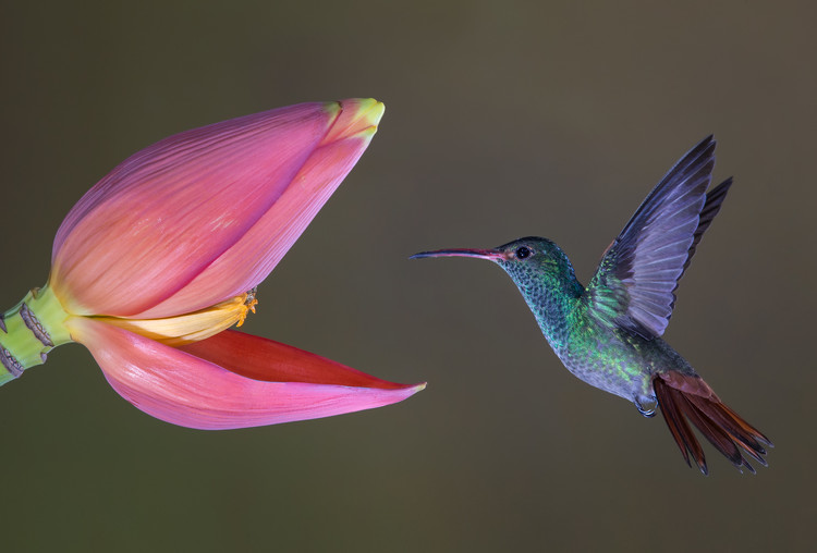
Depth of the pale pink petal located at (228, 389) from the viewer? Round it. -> Roughly 23 cm from the viewpoint.
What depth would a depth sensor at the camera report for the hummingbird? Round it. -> Close to 30 cm.
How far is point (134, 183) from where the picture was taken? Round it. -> Around 23 cm.
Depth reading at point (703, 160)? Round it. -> Its depth is about 26 cm.
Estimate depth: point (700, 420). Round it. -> 27 cm.
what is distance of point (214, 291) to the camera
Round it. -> I'd say 23 cm.
